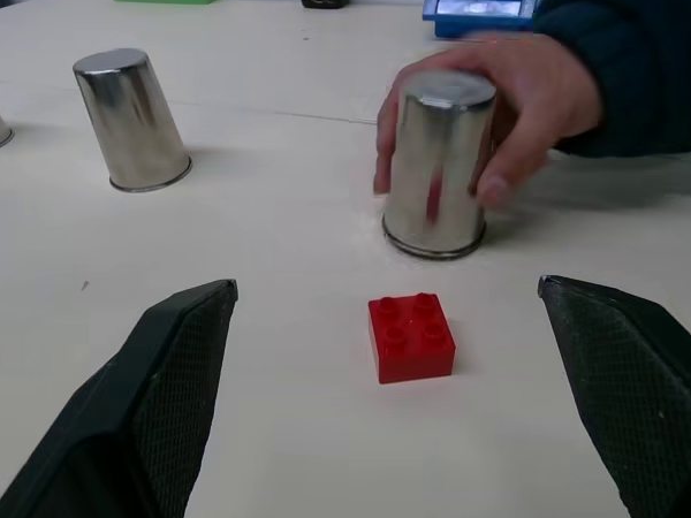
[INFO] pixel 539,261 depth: 10.1 inches.
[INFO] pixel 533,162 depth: 9.0 inches.
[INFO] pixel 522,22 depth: 19.8 inches.
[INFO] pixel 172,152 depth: 12.6 inches.
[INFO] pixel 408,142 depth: 9.1 inches.
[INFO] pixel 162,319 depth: 2.9 inches.
